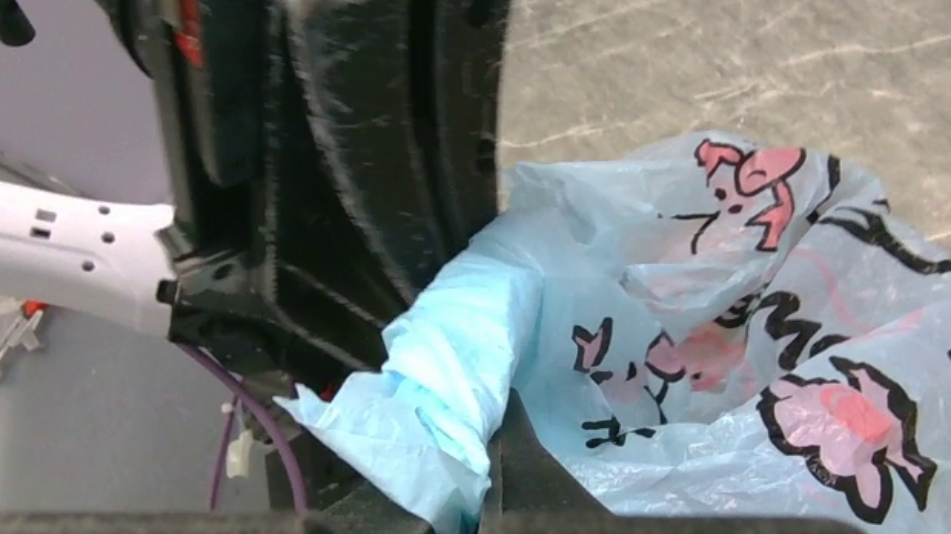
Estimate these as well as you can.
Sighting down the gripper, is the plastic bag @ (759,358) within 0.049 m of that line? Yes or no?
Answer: No
